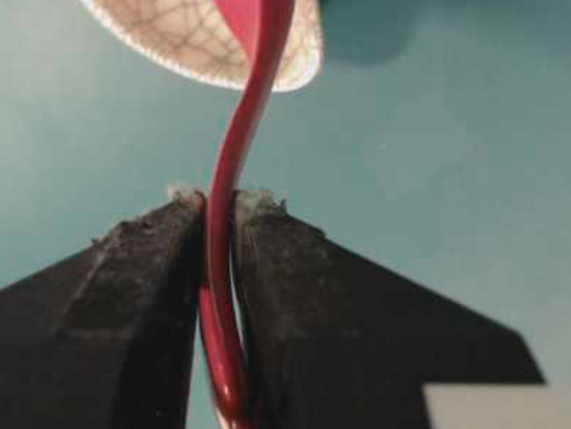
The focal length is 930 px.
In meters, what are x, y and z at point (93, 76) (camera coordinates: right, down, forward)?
(-0.060, -0.043, 0.288)

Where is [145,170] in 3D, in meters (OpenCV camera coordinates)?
(-0.044, -0.014, 0.292)

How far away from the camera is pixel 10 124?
1.010 feet

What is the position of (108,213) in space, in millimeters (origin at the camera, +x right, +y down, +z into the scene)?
(-58, 0, 303)

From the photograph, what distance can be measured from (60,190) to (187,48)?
8.6 centimetres

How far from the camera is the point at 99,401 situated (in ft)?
0.26

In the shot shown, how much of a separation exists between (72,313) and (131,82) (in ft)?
0.65

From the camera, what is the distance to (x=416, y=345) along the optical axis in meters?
0.09

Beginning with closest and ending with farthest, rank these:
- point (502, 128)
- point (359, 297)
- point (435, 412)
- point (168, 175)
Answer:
point (435, 412), point (359, 297), point (502, 128), point (168, 175)

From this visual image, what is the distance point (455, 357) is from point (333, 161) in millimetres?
184

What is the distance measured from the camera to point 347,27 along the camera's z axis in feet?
0.82

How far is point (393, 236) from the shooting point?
265 mm

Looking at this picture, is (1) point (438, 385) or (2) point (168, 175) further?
(2) point (168, 175)

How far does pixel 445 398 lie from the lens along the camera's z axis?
79 mm

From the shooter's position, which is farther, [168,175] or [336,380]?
[168,175]

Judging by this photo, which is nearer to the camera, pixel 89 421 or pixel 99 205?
pixel 89 421

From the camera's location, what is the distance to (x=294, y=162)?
27.0cm

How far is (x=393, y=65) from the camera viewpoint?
0.812ft

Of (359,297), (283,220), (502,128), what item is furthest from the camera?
(502,128)

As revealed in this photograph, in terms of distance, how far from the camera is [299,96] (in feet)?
0.86

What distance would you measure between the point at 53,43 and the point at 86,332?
0.22 m

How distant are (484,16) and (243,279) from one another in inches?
5.07
